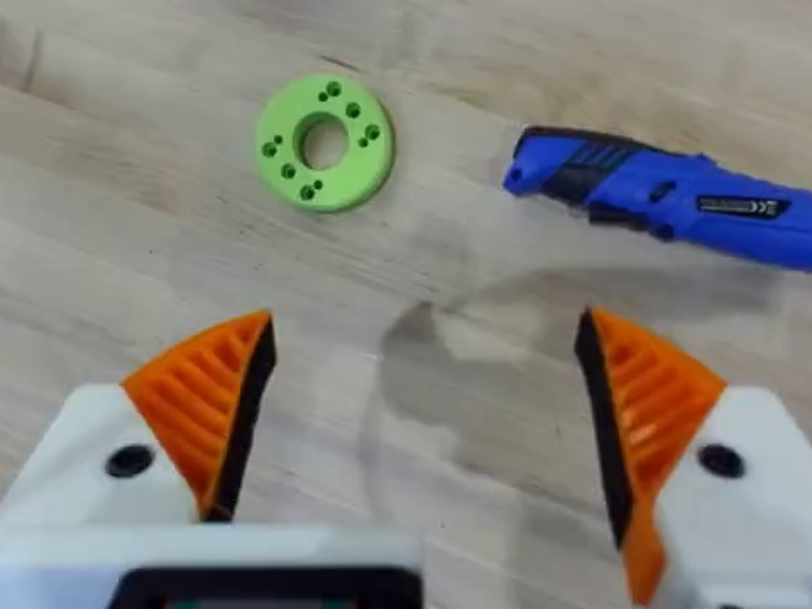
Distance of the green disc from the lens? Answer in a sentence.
In this image, the depth of the green disc is roughly 0.400 m.
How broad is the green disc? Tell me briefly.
The width of the green disc is 0.090 m.
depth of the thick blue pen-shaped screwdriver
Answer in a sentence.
From the look of it, the thick blue pen-shaped screwdriver is 0.352 m from the camera.
